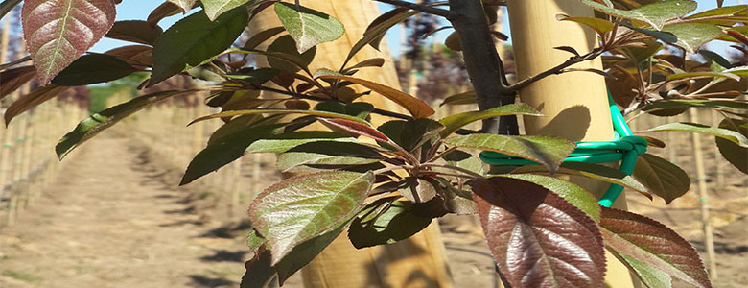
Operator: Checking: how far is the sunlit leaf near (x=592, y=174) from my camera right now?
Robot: 51.5 cm
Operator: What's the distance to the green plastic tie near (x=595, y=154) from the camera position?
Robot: 58.2 cm
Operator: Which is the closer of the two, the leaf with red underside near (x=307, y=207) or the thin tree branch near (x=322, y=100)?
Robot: the leaf with red underside
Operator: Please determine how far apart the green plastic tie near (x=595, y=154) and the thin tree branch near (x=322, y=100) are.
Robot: 19.0 cm
